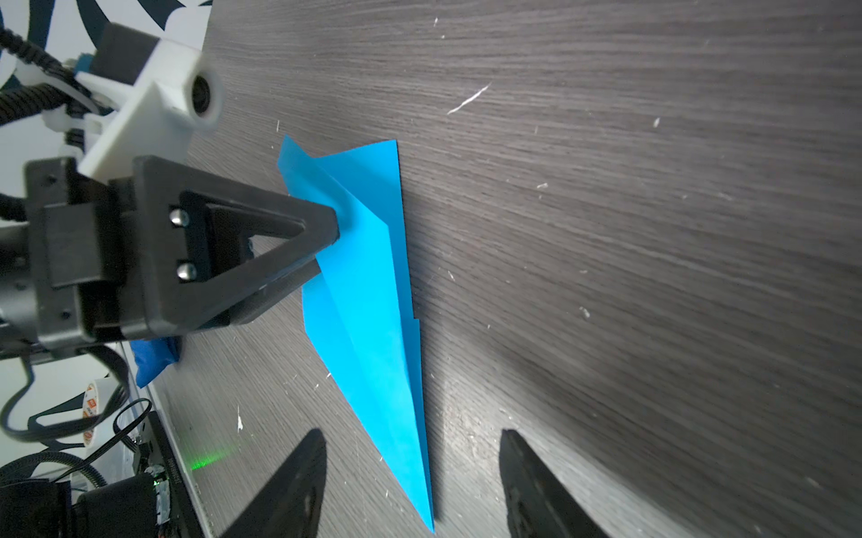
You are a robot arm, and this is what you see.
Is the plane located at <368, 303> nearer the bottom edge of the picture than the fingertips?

no

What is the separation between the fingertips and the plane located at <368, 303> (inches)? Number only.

3.0

